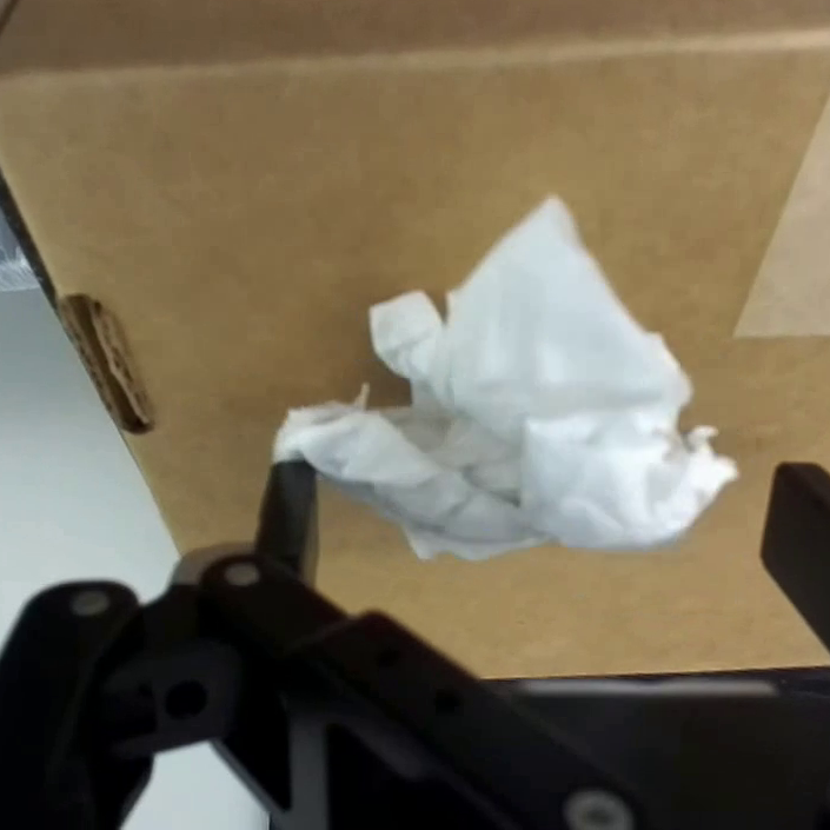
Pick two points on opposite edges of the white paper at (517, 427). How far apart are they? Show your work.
Physical size ≈ 5.5 cm
Edge pixels: (392, 519), (648, 332)
Size in the image = √((648 − 392)² + (519 − 332)²) = 317 px
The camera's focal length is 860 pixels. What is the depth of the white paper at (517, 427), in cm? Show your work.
Depth = focal length × physical size / size in the image = 860 × 5.5 / 317 = 14.9 cm
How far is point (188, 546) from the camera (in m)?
0.212
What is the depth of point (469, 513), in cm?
15.1
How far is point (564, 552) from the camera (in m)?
0.216
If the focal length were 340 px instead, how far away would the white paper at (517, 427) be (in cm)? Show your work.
Depth = focal length × physical size / size in the image = 340 × 5.5 / 317 = 5.9 cm
